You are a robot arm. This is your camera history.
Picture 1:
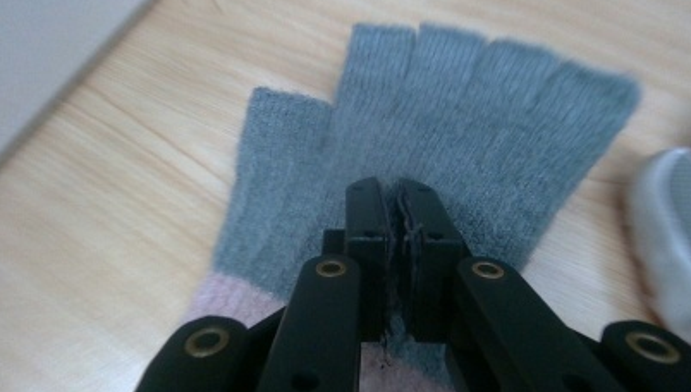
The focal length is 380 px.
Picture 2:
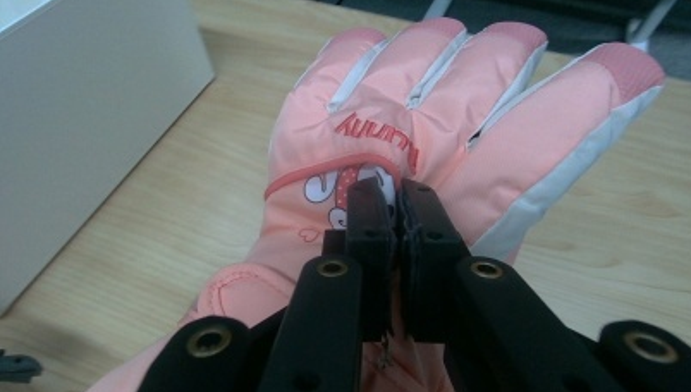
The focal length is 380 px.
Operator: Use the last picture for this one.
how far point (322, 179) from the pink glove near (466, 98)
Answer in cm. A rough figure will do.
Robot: 6 cm
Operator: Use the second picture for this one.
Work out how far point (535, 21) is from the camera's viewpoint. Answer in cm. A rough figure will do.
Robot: 147 cm
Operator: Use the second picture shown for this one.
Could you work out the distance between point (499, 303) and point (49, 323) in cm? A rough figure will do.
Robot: 32 cm
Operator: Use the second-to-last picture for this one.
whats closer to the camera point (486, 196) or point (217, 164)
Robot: point (486, 196)
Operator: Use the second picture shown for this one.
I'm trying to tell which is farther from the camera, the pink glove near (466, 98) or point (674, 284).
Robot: point (674, 284)
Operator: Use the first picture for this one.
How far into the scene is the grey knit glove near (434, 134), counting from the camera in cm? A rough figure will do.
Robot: 10 cm
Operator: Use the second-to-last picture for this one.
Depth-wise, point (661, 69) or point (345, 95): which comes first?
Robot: point (345, 95)
